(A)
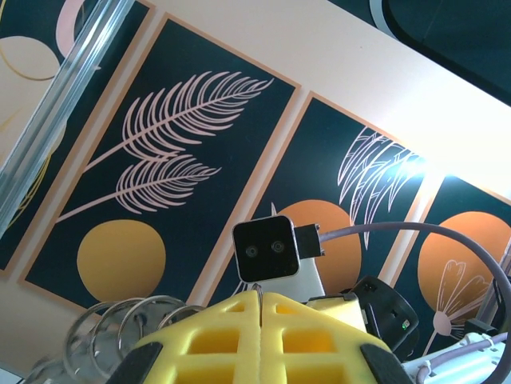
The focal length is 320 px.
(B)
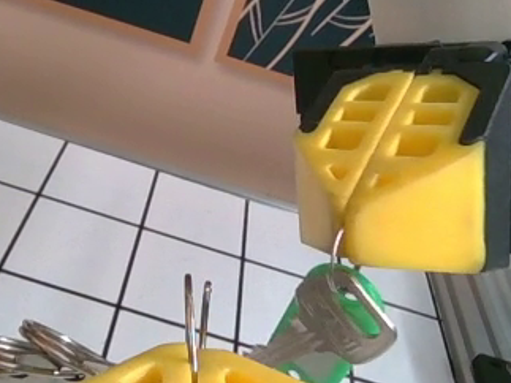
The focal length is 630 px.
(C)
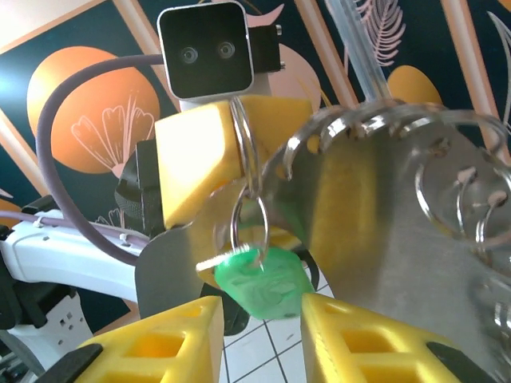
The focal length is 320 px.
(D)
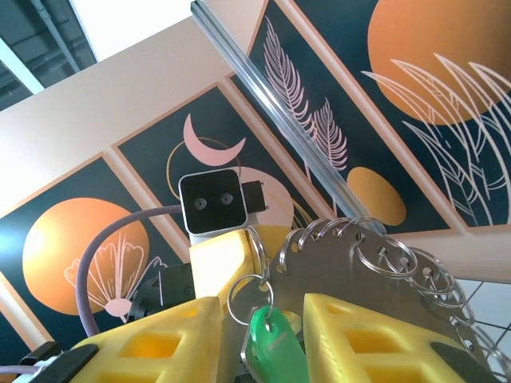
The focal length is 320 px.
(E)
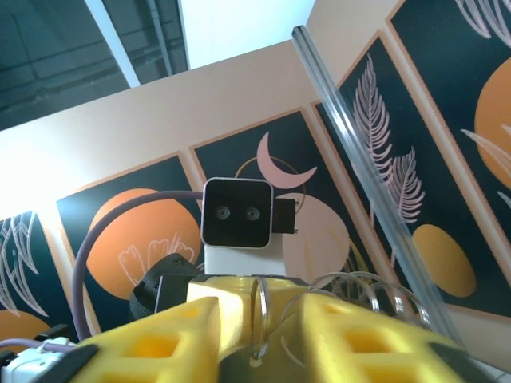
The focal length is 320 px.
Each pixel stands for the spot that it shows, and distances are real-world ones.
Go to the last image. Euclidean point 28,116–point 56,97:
27.6 centimeters
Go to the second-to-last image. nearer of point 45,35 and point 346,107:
point 346,107
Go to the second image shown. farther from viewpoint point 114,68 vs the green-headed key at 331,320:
point 114,68
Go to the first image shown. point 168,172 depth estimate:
65.7 centimeters
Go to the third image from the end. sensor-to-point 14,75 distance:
62.2 centimeters
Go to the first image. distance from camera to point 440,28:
208.5 centimeters
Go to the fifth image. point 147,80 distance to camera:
297.3 centimeters
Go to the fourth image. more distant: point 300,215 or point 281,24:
point 300,215
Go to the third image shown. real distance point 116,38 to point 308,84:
42.7 centimeters
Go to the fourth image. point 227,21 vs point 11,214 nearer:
point 11,214
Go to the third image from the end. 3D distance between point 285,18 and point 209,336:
76.7 centimeters
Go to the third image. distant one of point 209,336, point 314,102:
point 314,102
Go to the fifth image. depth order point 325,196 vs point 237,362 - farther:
point 325,196
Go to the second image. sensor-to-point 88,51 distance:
66.9 centimeters
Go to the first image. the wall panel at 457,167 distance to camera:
71.0 centimeters
